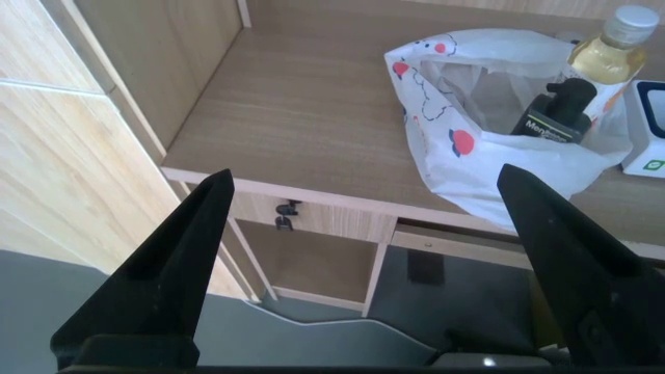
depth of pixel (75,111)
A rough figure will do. approx. 39 cm
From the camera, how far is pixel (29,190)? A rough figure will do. approx. 61 cm
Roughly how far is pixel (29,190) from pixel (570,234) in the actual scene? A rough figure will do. approx. 80 cm
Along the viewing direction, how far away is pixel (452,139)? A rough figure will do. approx. 36 cm
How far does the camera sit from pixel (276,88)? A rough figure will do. approx. 53 cm
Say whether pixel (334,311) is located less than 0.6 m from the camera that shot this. no
